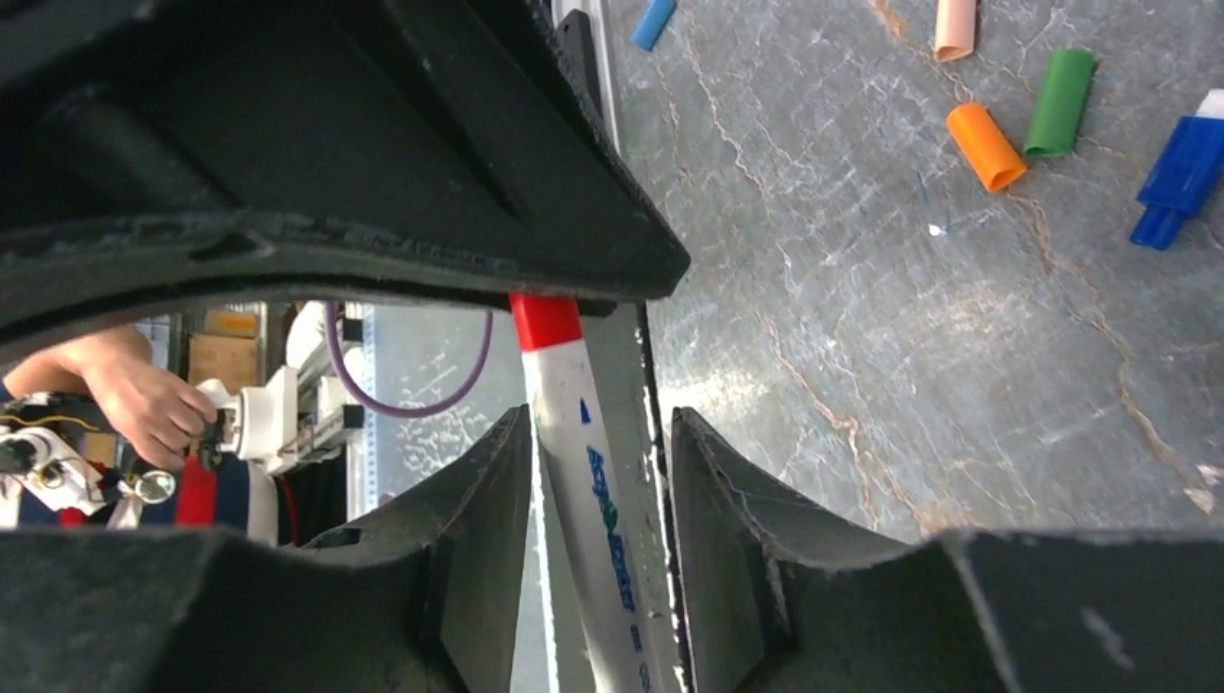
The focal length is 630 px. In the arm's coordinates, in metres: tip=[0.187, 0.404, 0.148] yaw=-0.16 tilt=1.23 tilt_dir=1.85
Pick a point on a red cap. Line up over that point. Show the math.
Red cap: at (544, 321)
Going straight down, the gripper lands at: (886, 423)
Offset right in the picture ~ 0.020 m (measured parallel to the ground, though from here the point appears left of the landing spot)
Offset up in the picture ~ 0.017 m
Picture right, in the arm's axes = (cos(yaw), sin(yaw)) = (cos(-0.16), sin(-0.16)) = (0.987, -0.159)
Picture up, in the arm's axes = (-sin(yaw), cos(yaw)) = (0.159, 0.987)
Move = offset right * picture right + offset up * picture up = 0.020 * (0.987, -0.159) + 0.017 * (0.159, 0.987) = (0.022, 0.014) m
New position = tip + move = (0.187, 0.404) + (0.022, 0.014) = (0.209, 0.418) m
Length of the move = sqrt(0.022**2 + 0.014**2) = 0.026 m
Lined up already (within 0.02 m)? 0.026 >= 0.02, so no
